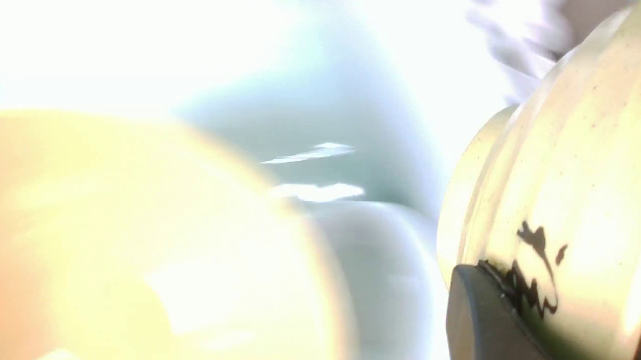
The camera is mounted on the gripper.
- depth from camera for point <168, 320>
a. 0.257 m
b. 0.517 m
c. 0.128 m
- a
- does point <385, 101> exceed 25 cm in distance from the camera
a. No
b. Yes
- b
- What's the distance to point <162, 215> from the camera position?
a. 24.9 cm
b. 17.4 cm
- a
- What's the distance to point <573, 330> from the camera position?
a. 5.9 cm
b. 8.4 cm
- b
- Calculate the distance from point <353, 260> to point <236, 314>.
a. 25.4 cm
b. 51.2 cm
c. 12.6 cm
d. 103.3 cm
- c
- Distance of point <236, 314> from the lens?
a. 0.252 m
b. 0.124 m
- a
